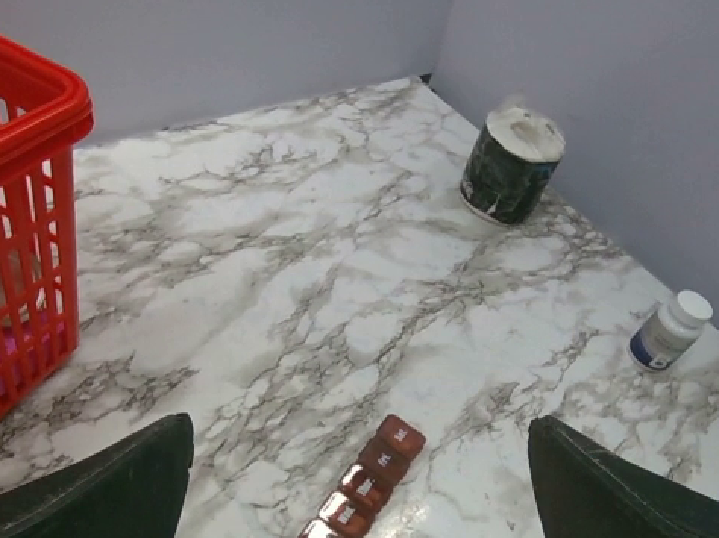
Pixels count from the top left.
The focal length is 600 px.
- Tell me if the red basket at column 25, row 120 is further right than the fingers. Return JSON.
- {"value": false}
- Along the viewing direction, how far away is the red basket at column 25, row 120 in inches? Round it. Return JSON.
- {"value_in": 12}
